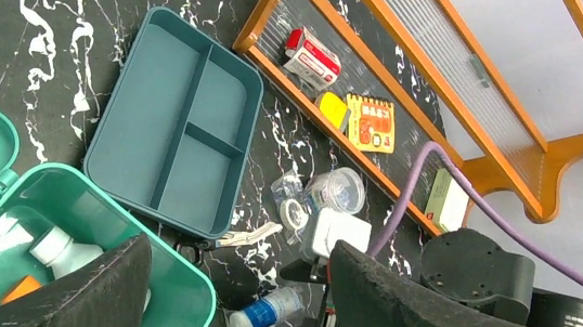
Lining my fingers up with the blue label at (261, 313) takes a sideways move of 0.02 m to the right.
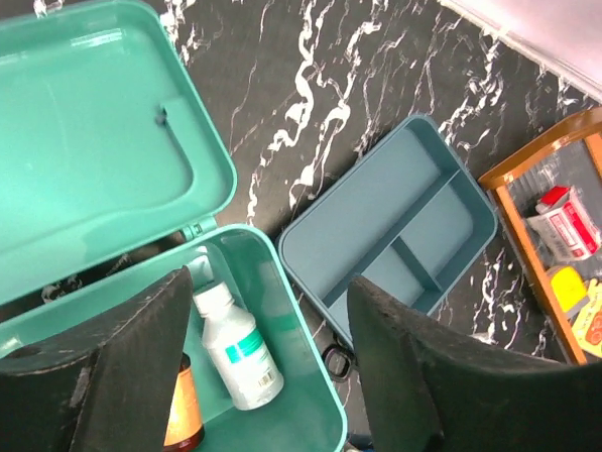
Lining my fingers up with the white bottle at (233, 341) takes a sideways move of 0.03 m to the left.
